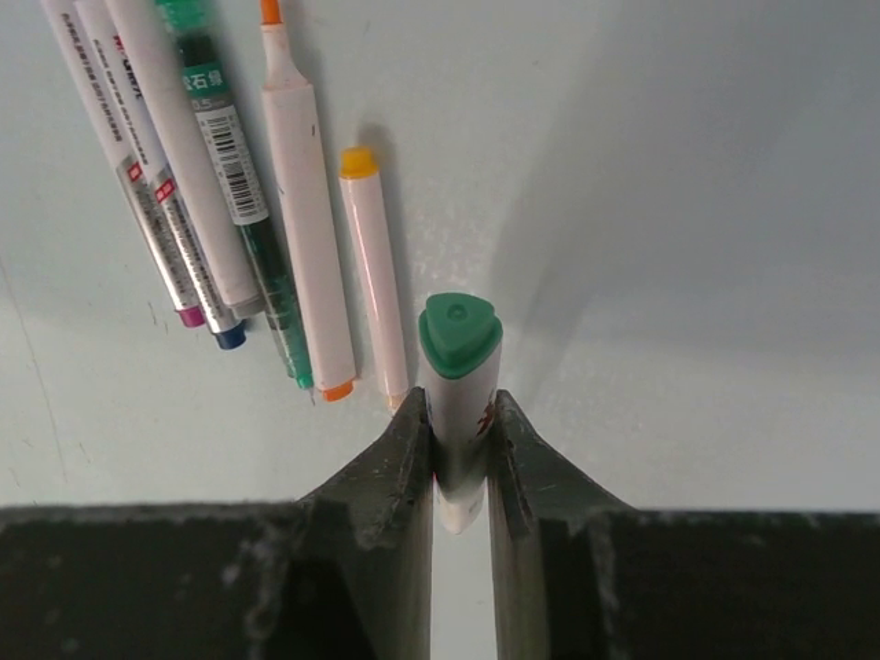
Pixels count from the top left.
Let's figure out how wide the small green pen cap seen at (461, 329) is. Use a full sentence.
The physical width of the small green pen cap seen at (461, 329) comes out to 1.4 centimetres.
